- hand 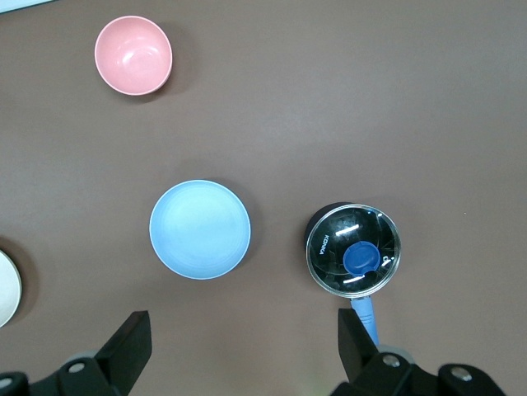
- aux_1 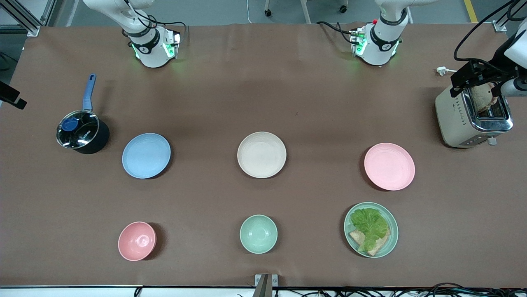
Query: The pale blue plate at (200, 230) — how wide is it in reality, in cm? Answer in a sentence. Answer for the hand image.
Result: The span of the pale blue plate at (200, 230) from edge to edge is 19.2 centimetres.
